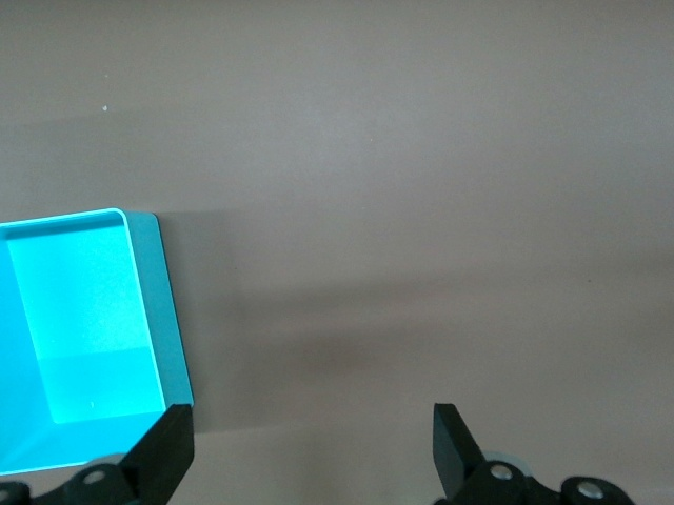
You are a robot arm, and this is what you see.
what is distance of the spot at pixel (76, 445) to the camera
=> 57.4 cm
What's the depth of the spot at pixel (547, 464) in this frame?
=> 64.2 cm
Measured from the camera, is the spot at pixel (352, 89) farther than the spot at pixel (432, 480)?
=> No
